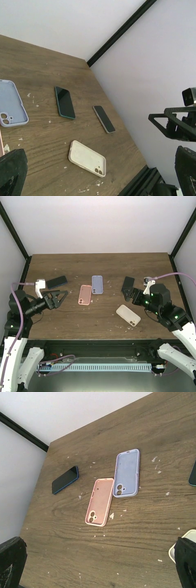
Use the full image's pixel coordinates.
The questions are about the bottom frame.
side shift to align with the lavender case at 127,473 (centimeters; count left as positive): -8.1
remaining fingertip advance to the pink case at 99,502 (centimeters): 36.4
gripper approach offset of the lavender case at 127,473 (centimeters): 38.0
